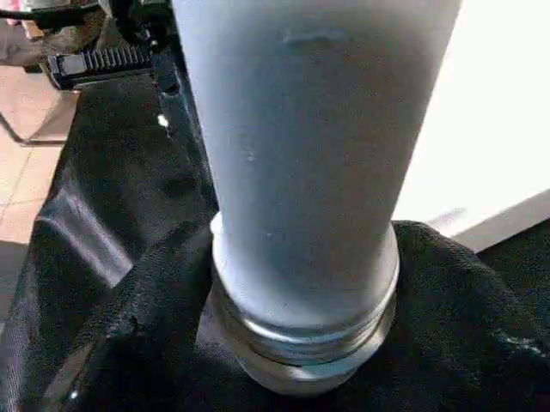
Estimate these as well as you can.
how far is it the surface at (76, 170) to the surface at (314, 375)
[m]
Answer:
0.157 meters
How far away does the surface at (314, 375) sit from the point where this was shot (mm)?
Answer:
85 millimeters
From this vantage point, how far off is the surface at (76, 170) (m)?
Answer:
0.175 meters
